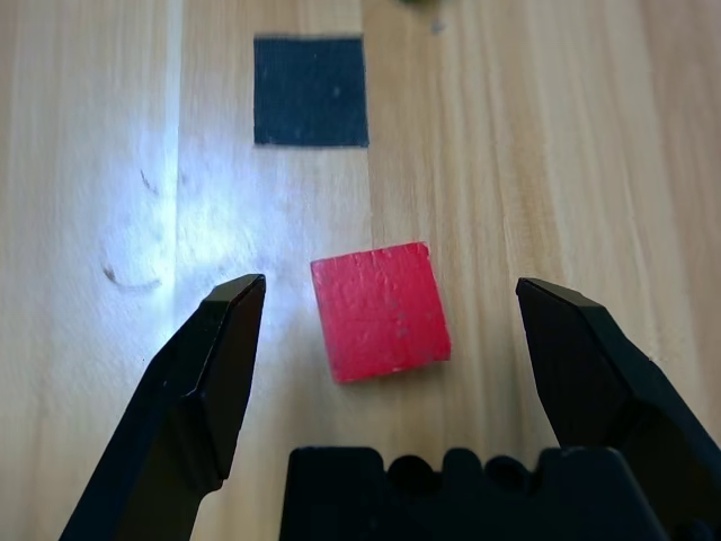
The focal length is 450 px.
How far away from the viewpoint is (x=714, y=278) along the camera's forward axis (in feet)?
0.61

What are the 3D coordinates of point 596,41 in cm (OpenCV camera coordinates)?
(11.5, -10.9, 20.8)

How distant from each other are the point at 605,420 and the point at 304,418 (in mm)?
110

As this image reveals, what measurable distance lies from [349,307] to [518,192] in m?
0.10

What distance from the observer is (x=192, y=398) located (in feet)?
0.25

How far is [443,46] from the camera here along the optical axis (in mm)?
205

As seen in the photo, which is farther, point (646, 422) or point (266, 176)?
point (266, 176)

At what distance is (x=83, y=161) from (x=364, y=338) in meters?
0.14

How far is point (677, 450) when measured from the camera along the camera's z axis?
0.07m

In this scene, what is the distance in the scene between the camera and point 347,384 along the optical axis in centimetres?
17.1

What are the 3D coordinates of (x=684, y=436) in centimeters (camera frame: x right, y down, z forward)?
(5.4, 2.7, 7.2)

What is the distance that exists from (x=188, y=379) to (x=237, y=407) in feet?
0.08

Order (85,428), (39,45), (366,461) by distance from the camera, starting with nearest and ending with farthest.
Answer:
(366,461), (85,428), (39,45)

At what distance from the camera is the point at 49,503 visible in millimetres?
156

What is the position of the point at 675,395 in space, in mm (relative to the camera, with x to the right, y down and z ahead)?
(58, 22, 79)

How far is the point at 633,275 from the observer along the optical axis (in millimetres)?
186

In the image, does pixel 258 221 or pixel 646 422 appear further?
pixel 258 221

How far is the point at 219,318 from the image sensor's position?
9.4 cm

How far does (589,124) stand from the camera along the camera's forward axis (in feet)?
0.65

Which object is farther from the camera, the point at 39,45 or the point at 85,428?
the point at 39,45

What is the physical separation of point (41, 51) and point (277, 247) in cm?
14.1

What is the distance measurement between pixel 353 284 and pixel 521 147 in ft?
0.35

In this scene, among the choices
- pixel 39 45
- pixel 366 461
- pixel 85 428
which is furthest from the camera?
pixel 39 45
